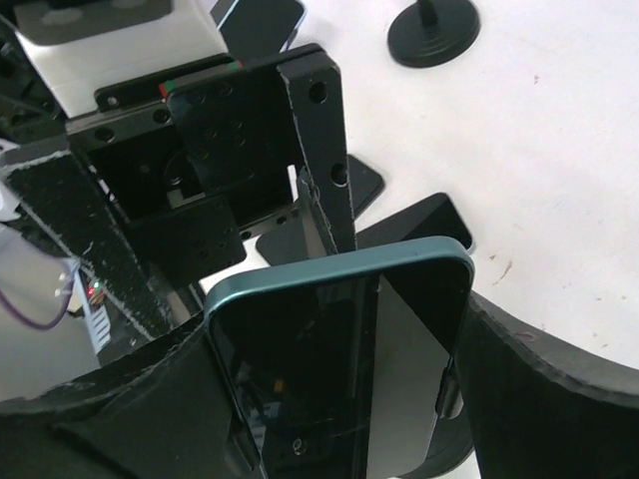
foreground pick, the point at [13, 366] vs the point at [166, 448]	The point at [166, 448]
farther of the point at [589, 158] and the point at [25, 72]	The point at [589, 158]
distance from camera to the point at [621, 80]	0.39 m
the point at [136, 142] depth (from camera)	0.17 m
the point at [410, 441] camera range	0.15 m
